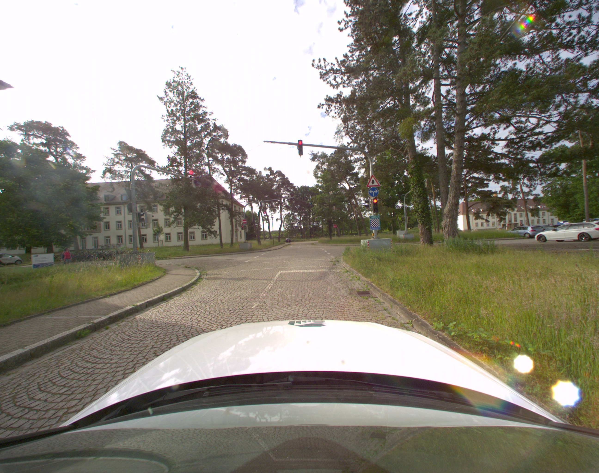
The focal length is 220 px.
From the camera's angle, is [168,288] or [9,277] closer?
[168,288]

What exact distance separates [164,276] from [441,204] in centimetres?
1544

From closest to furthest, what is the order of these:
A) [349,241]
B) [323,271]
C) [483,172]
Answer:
[323,271]
[483,172]
[349,241]

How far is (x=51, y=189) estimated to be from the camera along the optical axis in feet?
76.6

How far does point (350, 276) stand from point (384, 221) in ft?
122

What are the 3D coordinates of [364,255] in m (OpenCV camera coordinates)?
(2.76, 0.90, 10.16)

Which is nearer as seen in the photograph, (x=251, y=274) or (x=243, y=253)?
(x=251, y=274)

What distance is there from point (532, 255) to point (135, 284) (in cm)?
1406

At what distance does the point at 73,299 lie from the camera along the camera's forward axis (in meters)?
5.83

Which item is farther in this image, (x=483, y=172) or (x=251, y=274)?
(x=483, y=172)

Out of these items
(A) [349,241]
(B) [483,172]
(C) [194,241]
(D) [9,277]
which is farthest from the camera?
(C) [194,241]

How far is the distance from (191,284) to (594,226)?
26066 millimetres

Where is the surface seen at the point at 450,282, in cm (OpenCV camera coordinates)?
(330, 104, 502)

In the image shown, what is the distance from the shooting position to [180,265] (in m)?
15.7

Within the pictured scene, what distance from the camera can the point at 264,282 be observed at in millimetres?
7756

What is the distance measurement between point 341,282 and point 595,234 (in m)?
21.1

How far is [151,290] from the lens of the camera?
7.38 metres

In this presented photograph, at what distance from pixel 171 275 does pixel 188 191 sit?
59.0 ft

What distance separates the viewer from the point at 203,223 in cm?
2510

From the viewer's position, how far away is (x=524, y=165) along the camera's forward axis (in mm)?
12976

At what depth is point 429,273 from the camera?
5.58m

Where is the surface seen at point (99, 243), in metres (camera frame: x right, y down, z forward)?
(-49.17, 2.02, 54.11)

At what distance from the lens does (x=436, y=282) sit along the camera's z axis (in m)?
5.09
